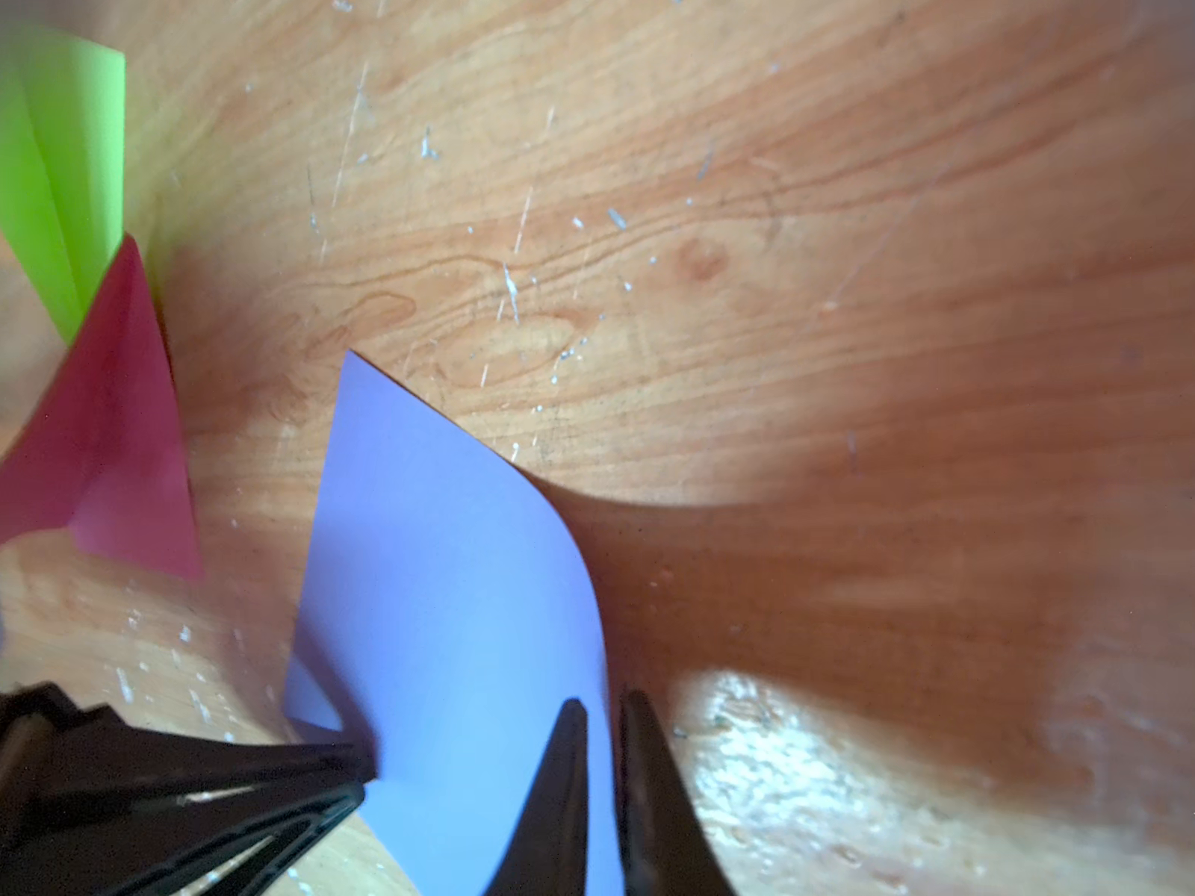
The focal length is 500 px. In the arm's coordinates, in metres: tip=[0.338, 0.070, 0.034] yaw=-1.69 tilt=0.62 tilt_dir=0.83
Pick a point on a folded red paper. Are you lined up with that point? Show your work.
Folded red paper: at (110, 435)
Going straight down, the gripper lands at: (655, 668)
Error right in the picture ≈ -0.297 m
Error up in the picture ≈ 0.031 m
Picture right, in the arm's axes = (cos(yaw), sin(yaw)) = (cos(-1.69), sin(-1.69)) = (-0.119, -0.993)
Picture up, in the arm's axes = (-sin(yaw), cos(yaw)) = (0.993, -0.119)
Move = error right × picture right + error up × picture up = -0.297 × (-0.119, -0.993) + 0.031 × (0.993, -0.119) = (0.066, 0.291) m
New position = tip + move = (0.338, 0.070) + (0.066, 0.291) = (0.404, 0.361) m
Length of the move = √(0.066² + 0.291²) = 0.298 m
Lined up (within 0.02 m)? 0.298 ≥ 0.02, so no
